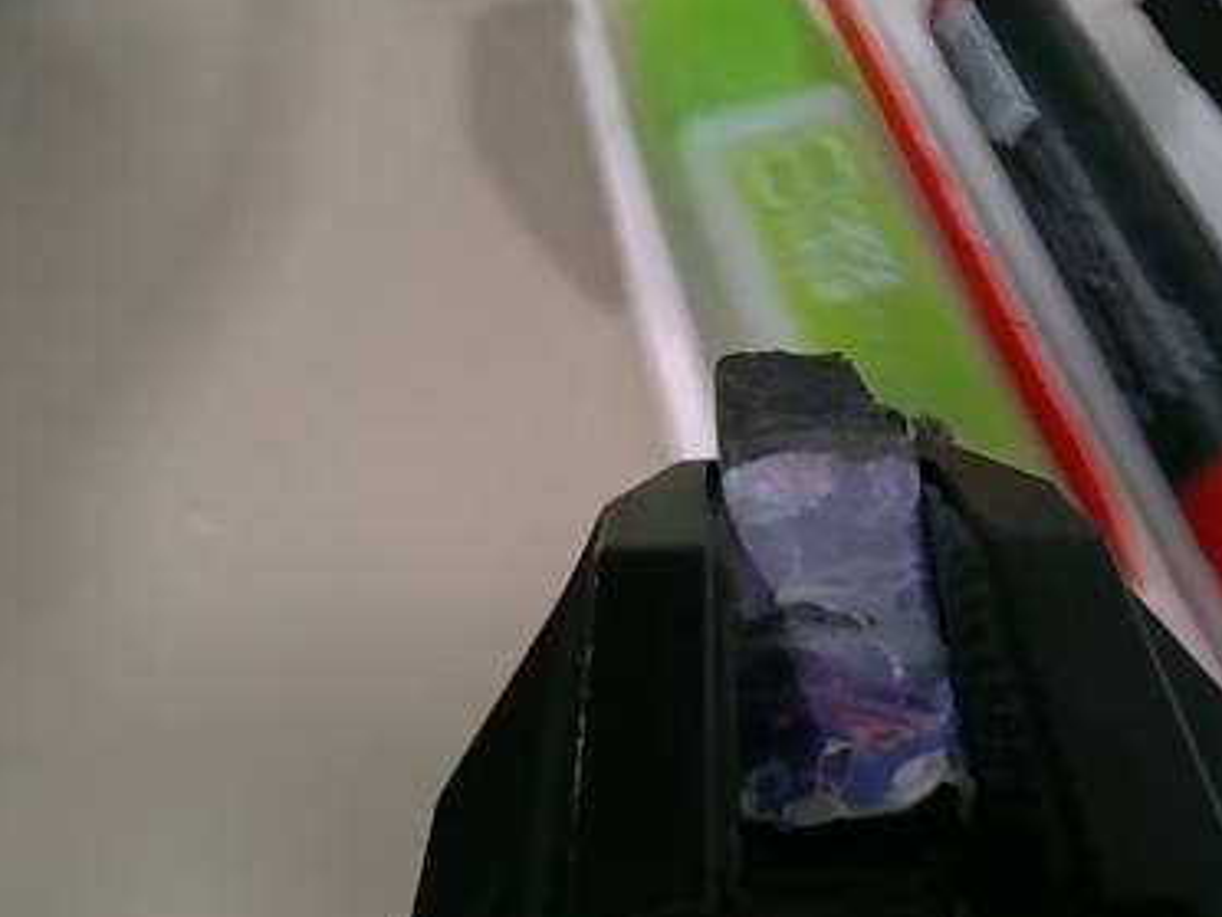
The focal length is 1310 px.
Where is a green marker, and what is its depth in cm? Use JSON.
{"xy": [750, 106], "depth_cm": 17.2}
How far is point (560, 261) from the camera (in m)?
0.199
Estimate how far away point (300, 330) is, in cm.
19.6
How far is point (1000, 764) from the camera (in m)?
0.068
